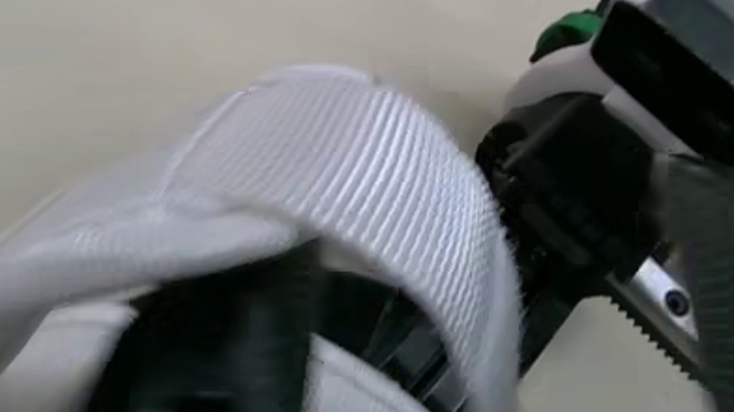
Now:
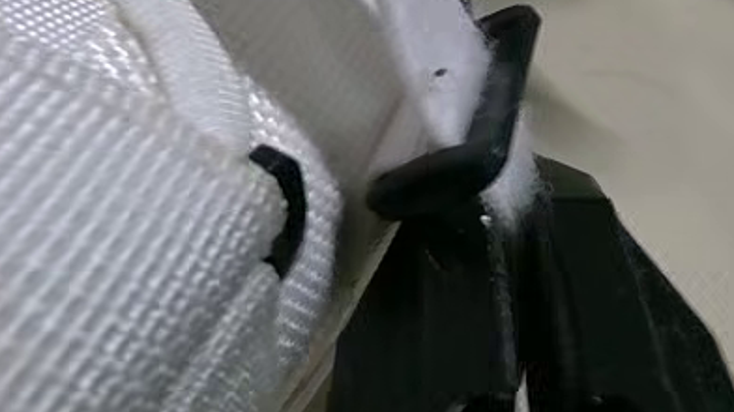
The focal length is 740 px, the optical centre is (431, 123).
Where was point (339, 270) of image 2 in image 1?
out of view
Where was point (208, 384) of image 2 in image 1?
out of view
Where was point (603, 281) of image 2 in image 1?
out of view
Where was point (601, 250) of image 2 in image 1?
on the gripper
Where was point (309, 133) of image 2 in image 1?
out of view
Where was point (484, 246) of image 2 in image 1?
out of view
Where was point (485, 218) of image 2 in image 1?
out of view
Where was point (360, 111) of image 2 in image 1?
out of view
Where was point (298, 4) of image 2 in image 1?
out of view
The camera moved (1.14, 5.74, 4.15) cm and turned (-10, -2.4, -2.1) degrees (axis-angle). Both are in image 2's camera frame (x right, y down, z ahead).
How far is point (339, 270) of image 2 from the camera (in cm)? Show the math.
Match in image 1: out of view, so can't triangulate
Depth ~ 7.8 cm
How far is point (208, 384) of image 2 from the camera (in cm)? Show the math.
Match in image 1: out of view, so can't triangulate
Depth ~ 6.1 cm
